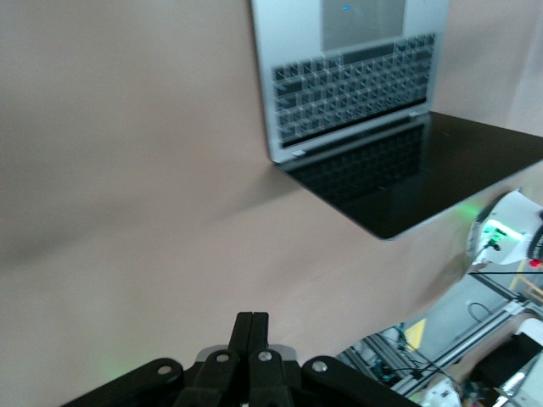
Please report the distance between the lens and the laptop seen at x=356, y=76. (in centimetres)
44.5 centimetres.

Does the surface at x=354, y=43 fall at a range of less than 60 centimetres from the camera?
Yep.

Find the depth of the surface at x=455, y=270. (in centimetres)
92.2 centimetres.

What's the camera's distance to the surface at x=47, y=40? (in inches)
10.9 inches.

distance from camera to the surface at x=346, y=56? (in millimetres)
422 millimetres.

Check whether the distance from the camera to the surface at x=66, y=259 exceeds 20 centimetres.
Yep.

